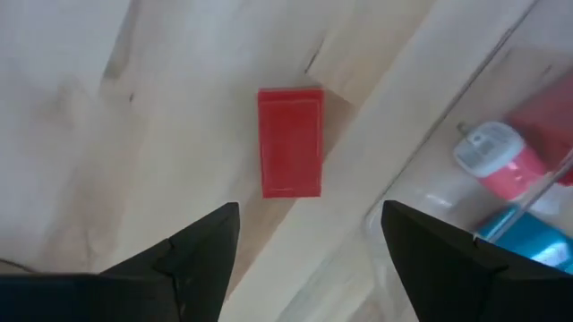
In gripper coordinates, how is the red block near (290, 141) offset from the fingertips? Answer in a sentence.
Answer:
Seen from the gripper's frame, the fingertips reach the red block near (290, 141) by moving 0.9 cm to the left, 1.1 cm up and 6.3 cm forward.
